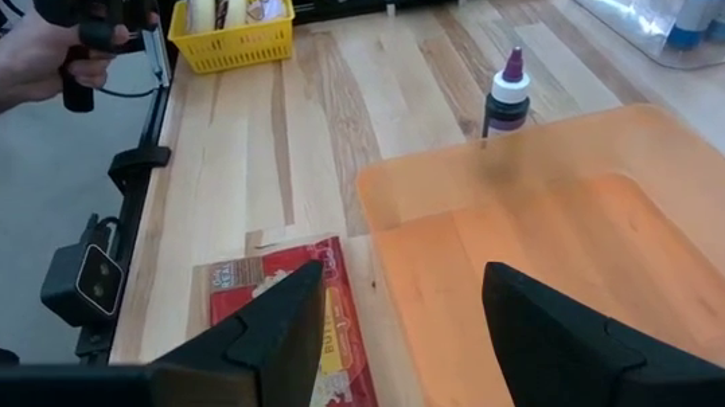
**Question:** From where this photo was taken, how far away is pixel column 260, row 273? Round it.
**Answer:** 34 cm

**Question:** Taking depth into account, what's the distance between pixel column 288, row 101 and pixel column 279, row 363? Round it.
**Answer:** 47 cm

**Question:** For this image, determine the depth of pixel column 288, row 101. Round it.
**Answer:** 51 cm

**Question:** Which is closer to where the photo was taken from, pixel column 436, row 216 or pixel column 279, row 363?
**Answer:** Pixel column 279, row 363

**Question:** Guess how far pixel column 223, row 331 is from the lens. Round it.
**Answer:** 7 cm

**Question:** So how far is pixel column 436, row 216 from pixel column 223, row 331? Round it.
**Answer:** 32 cm

